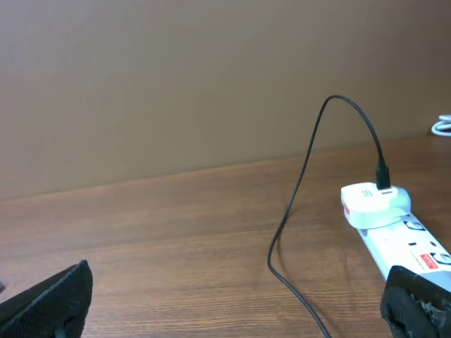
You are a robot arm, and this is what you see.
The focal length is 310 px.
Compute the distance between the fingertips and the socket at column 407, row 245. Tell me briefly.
I estimate 10.9 inches.
